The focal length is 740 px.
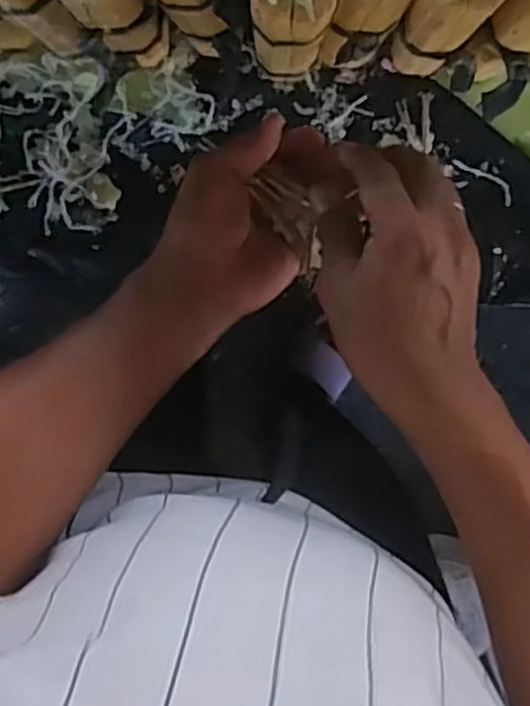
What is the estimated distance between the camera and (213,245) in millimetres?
427

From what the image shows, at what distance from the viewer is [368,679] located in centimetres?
26.8

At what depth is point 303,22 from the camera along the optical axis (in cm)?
35.9

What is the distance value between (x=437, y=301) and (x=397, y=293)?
0.02 m

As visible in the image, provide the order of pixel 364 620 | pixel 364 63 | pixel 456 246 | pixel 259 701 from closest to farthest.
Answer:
pixel 259 701 < pixel 364 620 < pixel 456 246 < pixel 364 63

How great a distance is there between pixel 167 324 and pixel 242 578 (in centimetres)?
16.3

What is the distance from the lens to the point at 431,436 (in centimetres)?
38.0

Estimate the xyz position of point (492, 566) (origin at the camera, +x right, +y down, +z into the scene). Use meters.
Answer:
(0.113, 0.103, 0.382)

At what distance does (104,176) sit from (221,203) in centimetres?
19.2

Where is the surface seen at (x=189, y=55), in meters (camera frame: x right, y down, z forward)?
(-0.060, -0.234, 0.559)

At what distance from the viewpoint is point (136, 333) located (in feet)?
1.37

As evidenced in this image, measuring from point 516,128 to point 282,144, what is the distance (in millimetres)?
216

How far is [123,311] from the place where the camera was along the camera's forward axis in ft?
1.37

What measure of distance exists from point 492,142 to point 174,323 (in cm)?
31.2

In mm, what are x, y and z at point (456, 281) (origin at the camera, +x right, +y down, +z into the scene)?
(99, -38, 379)

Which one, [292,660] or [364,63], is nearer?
[292,660]

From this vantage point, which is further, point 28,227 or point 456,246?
point 28,227

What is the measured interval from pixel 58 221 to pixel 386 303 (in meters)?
0.32

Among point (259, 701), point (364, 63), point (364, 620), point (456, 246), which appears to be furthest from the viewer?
point (364, 63)

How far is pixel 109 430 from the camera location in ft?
1.36

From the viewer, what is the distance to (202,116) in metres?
0.57

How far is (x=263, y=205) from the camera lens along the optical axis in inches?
18.24
